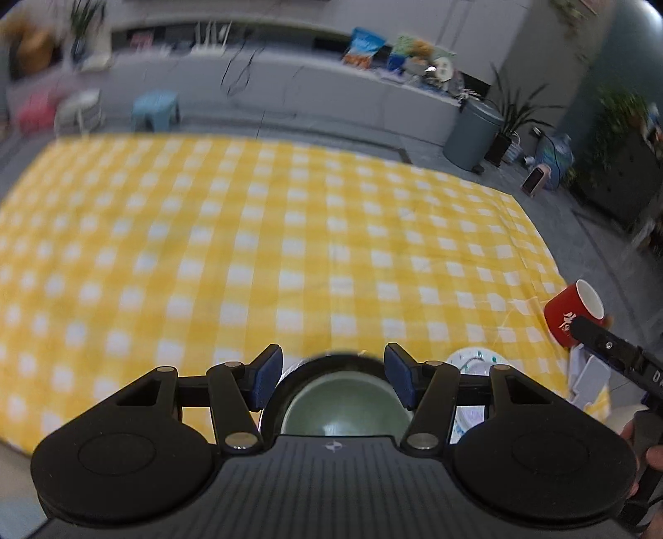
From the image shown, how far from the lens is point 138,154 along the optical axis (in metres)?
0.454

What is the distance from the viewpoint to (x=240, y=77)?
1.327 m

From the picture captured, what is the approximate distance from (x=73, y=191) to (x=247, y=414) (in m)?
0.537

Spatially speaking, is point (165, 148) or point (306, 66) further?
point (306, 66)

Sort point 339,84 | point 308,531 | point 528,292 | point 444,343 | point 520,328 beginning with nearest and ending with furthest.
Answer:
point 308,531 < point 444,343 < point 520,328 < point 528,292 < point 339,84

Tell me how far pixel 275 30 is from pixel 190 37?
50.0cm

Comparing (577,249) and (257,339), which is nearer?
(257,339)

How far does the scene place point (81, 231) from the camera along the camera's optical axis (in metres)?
0.330

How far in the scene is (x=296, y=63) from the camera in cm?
131.4

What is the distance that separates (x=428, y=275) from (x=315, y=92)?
1.443 meters

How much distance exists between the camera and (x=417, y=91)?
4.809ft

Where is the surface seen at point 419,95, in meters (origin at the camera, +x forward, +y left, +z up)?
(1.482, -0.489, 1.027)

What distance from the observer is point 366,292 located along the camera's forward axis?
38.6 cm

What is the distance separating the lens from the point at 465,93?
61.96 inches

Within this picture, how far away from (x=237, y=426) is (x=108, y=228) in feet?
1.366

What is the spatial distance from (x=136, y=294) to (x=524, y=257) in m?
0.659

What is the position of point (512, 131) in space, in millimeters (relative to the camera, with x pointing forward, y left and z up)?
(1689, -1238, 1001)

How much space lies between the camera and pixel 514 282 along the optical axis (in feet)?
1.569

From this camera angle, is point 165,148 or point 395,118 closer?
point 165,148

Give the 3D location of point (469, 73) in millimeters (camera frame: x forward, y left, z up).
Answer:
(1553, -893, 1328)

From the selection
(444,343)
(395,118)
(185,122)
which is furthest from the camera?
(395,118)

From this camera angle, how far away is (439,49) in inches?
55.70

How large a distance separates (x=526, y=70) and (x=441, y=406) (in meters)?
2.376
